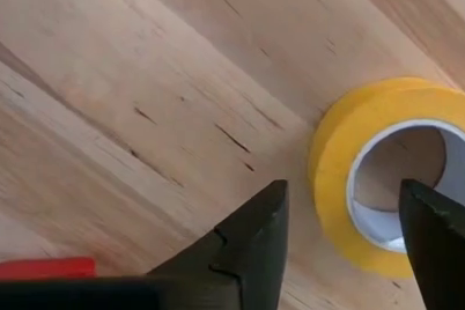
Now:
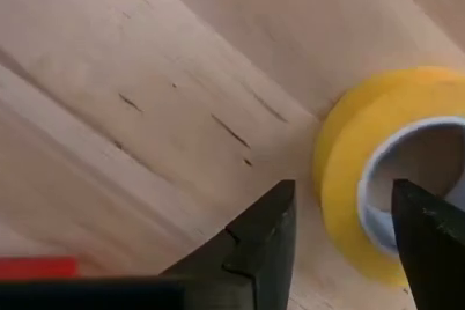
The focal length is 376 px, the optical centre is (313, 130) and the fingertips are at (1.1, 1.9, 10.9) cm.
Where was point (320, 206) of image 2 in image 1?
[314, 205]
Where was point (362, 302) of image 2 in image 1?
[359, 297]
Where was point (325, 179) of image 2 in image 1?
[317, 179]
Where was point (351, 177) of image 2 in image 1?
[340, 176]
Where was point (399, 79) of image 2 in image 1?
[381, 88]
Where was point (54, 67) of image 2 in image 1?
[78, 85]
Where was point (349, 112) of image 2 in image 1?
[338, 118]
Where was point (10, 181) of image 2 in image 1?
[34, 187]
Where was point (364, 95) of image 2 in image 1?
[351, 102]
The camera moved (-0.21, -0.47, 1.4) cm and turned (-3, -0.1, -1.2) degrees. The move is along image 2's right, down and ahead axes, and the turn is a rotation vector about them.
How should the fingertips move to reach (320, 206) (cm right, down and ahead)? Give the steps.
Same point in image 1: (314, 205)
Lens distortion: small
Corrected for the turn = (314, 205) rotated by (3, 0.1, 1.2) degrees = (313, 185)
Parallax in y = 185 - 206 = -21 px
Pixels from centre = 185 - 130 = 55 px
Depth = (focal length * move down - pixels from centre * move ahead) / parallax = (376 * (-0.47) - 55 * 1.4) / (-21) = (-176.72 - 77) / (-21) = -253.72 / (-21) = 12.1 cm
Right of the camera = (x - centre x) * depth / focal length = (320 - 313) * 12.1 / 376 = 0.2 cm
Down from the camera = (y - centre y) * depth / focal length = (206 - 130) * 12.1 / 376 = 2.4 cm
Offset = (right, down, depth) - fingertips = (0.2, 2.4, 12.1) - (1.1, 1.9, 10.9) = (-0.9, 0.5, 1.2) cm
If I closed now, would that point be between the fingertips? maybe
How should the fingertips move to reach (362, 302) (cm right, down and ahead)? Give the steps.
Same point in image 1: (359, 297)
Lens distortion: small
Corrected for the turn = (359, 297) rotated by (3, 0.1, 1.2) degrees = (355, 275)
Parallax in y = 275 - 302 = -27 px
Pixels from centre = 275 - 130 = 145 px
Depth = (focal length * move down - pixels from centre * move ahead) / parallax = (376 * (-0.47) - 145 * 1.4) / (-27) = (-176.72 - 203) / (-27) = -379.72 / (-27) = 14.1 cm
Right of the camera = (x - centre x) * depth / focal length = (362 - 313) * 14.1 / 376 = 1.8 cm
Down from the camera = (y - centre y) * depth / focal length = (302 - 130) * 14.1 / 376 = 6.4 cm
Offset = (right, down, depth) - fingertips = (1.8, 6.4, 14.1) - (1.1, 1.9, 10.9) = (0.7, 4.5, 3.2) cm
If I closed now, would that point be between the fingertips? no
